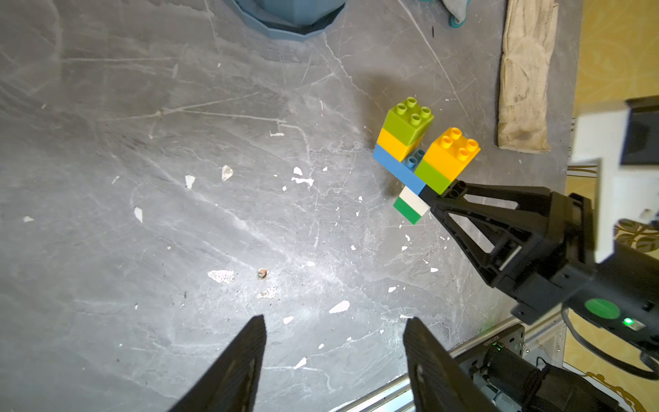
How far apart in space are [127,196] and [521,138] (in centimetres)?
52.3

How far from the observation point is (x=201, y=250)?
0.204 m

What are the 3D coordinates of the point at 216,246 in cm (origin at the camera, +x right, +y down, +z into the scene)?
(-10.4, 3.8, 20.9)

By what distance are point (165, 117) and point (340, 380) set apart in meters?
0.324

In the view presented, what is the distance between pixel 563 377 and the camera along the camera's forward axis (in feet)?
1.082

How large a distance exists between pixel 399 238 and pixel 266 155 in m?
0.193

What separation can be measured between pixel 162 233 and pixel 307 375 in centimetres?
21.0

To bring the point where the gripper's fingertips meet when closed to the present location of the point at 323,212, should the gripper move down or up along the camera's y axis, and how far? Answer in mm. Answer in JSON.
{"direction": "up", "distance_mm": 40}

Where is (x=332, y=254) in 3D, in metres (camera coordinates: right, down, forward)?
(0.002, 0.056, 0.262)

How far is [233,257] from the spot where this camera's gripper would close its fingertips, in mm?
152

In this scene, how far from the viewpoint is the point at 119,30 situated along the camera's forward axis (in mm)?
167

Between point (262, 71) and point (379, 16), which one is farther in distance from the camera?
point (379, 16)

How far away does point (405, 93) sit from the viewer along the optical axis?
0.932 feet

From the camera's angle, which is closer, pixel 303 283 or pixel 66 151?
pixel 66 151

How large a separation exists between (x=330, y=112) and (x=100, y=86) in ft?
0.600

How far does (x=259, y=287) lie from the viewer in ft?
0.755

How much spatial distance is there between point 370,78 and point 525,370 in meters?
0.476

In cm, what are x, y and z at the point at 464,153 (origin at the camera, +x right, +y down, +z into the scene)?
(9.7, -3.3, 16.8)

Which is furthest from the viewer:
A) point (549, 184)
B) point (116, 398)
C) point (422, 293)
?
point (549, 184)

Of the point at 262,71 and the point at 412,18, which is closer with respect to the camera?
the point at 262,71

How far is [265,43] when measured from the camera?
0.687 ft

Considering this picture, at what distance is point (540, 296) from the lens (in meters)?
0.157

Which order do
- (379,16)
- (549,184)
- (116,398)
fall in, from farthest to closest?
(549,184) → (379,16) → (116,398)

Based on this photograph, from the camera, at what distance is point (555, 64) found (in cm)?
42.4

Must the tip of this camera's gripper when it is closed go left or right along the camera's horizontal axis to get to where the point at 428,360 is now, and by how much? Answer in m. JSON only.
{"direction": "right", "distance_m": 0.031}

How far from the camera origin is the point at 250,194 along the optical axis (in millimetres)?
217

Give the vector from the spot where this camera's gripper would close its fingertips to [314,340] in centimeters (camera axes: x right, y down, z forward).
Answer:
(-1.9, 9.9, 16.9)
